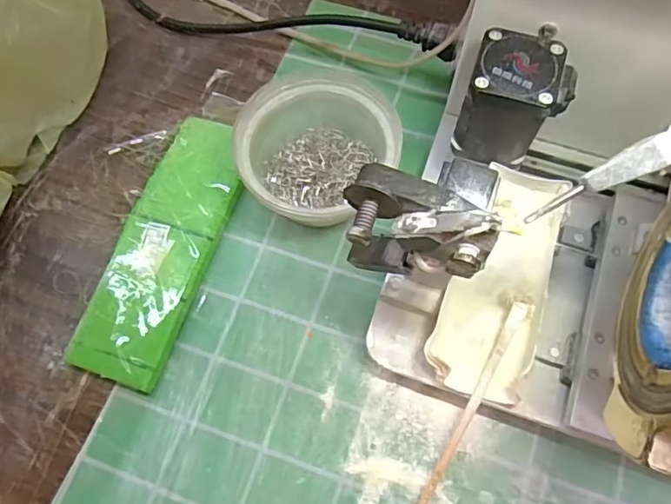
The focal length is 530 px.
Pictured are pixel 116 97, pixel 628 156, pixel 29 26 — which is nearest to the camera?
pixel 628 156

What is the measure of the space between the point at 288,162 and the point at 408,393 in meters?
0.164

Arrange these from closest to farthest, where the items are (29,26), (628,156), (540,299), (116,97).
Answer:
(628,156), (540,299), (29,26), (116,97)

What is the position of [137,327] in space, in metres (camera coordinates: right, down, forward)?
(-0.118, 0.045, 0.316)

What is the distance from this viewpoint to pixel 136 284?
0.325m

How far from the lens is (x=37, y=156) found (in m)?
0.369

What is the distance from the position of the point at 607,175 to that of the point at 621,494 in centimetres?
20.5

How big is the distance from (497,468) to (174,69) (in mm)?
356

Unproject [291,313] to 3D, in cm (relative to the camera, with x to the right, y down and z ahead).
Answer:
(-2.7, 3.8, 33.0)

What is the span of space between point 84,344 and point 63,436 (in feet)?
0.176

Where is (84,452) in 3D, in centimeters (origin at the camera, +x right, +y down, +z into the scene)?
(-14.4, 11.5, 30.3)

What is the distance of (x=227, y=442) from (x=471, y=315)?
157 mm

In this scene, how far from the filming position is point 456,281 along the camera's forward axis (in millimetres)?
313

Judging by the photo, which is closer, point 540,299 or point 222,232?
point 540,299

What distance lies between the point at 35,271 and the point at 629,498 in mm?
381

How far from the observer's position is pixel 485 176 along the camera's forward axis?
22.2 cm

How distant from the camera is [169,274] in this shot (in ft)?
1.077

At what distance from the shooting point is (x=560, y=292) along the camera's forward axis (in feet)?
1.031

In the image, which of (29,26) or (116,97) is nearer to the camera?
(29,26)

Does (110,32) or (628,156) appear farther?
(110,32)

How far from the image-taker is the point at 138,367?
307 millimetres

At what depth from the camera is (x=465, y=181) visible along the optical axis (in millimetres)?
221

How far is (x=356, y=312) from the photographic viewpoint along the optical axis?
12.99 inches
